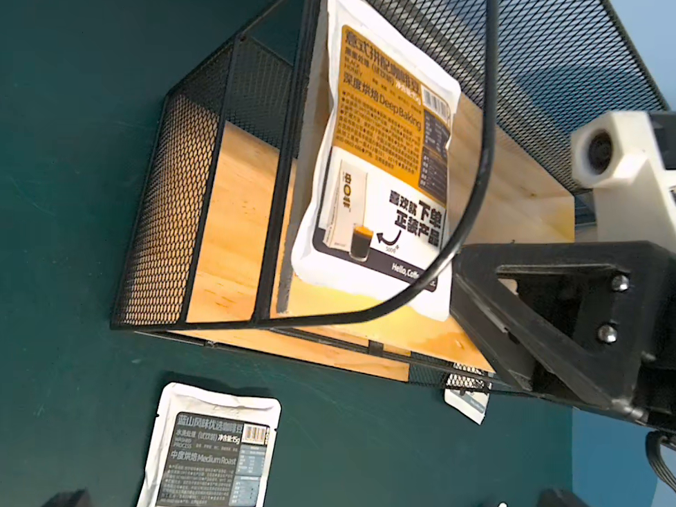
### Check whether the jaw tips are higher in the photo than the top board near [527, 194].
no

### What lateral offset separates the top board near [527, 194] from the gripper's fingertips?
right 5.7 inches

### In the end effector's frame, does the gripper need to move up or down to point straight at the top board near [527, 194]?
down

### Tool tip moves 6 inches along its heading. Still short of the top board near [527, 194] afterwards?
yes

